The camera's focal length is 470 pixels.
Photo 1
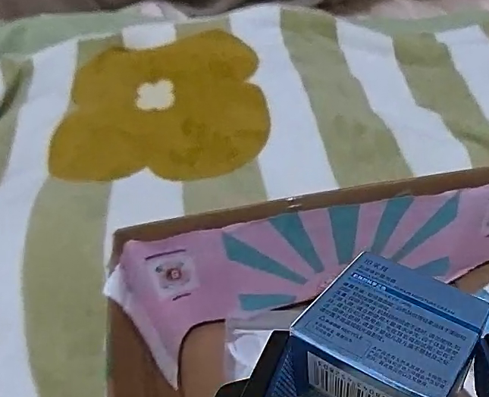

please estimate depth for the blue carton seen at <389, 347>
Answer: approx. 9.6 centimetres
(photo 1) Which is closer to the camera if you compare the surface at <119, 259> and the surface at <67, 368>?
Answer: the surface at <119, 259>
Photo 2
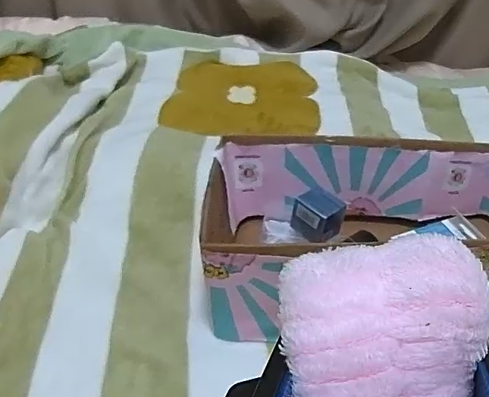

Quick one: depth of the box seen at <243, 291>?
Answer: approx. 36.3 centimetres
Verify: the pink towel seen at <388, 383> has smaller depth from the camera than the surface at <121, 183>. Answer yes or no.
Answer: yes
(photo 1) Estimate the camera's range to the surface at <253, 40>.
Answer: approx. 59.6 centimetres
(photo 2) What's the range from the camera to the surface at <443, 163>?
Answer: approx. 47.5 centimetres
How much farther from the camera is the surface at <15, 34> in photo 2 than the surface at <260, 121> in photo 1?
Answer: 23.5 centimetres
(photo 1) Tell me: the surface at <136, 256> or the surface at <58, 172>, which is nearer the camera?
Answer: the surface at <136, 256>
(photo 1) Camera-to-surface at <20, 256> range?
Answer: approx. 37.8 centimetres
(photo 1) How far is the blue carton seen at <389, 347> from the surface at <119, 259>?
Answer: approx. 20.4 centimetres
